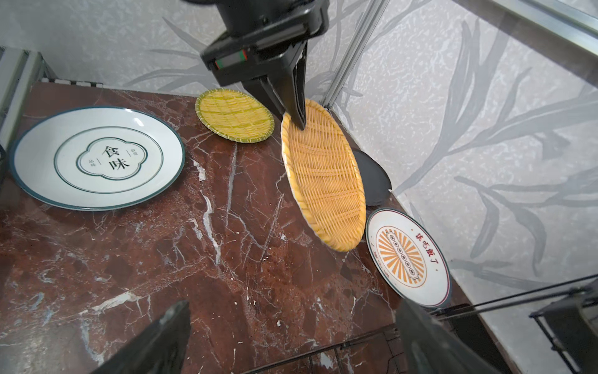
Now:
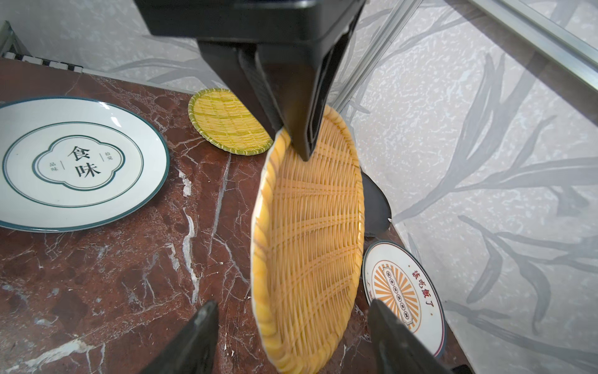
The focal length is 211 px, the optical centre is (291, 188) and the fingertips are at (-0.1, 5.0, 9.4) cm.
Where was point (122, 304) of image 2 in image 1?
[159, 265]
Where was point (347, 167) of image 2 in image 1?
[334, 136]
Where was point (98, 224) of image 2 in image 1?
[134, 203]
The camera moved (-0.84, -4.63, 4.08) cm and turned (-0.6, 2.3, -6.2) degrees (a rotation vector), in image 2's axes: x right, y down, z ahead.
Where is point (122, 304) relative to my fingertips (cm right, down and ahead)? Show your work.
Same point in image 1: (159, 265)
Lens distortion: small
Corrected for the turn = (159, 265) rotated by (0.6, -2.3, 6.2) degrees = (140, 249)
Disparity in y = 249 - 304 = -55 px
Pixels from centre = 249 - 188 = 61 px
Depth = (focal length * move down - pixels from centre * move ahead) / disparity = (211 * (-4.63) - 61 * 4.08) / (-55) = (-976.93 - 248.88) / (-55) = -1225.81 / (-55) = 22.3 cm
Right of the camera ≈ -17.9 cm
Down from the camera ≈ 11.4 cm
Offset = (right, down, depth) - fingertips = (-17.9, 11.4, 22.3) - (-0.1, 5.0, 9.4) = (-17.8, 6.4, 12.9) cm
Between the fingers? no
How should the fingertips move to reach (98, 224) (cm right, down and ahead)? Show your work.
Same point in image 1: (134, 203)
Lens distortion: small
Corrected for the turn = (134, 203) rotated by (0.6, -2.3, 6.2) degrees = (120, 183)
Disparity in y = 183 - 224 = -41 px
Pixels from centre = 183 - 188 = -5 px
Depth = (focal length * move down - pixels from centre * move ahead) / disparity = (211 * (-4.63) - (-5) * 4.08) / (-41) = (-976.93 - (-20.4)) / (-41) = -956.53 / (-41) = 23.3 cm
Right of the camera ≈ -21.3 cm
Down from the camera ≈ 3.7 cm
Offset = (right, down, depth) - fingertips = (-21.3, 3.7, 23.3) - (-0.1, 5.0, 9.4) = (-21.2, -1.3, 13.9) cm
Between the fingers? no
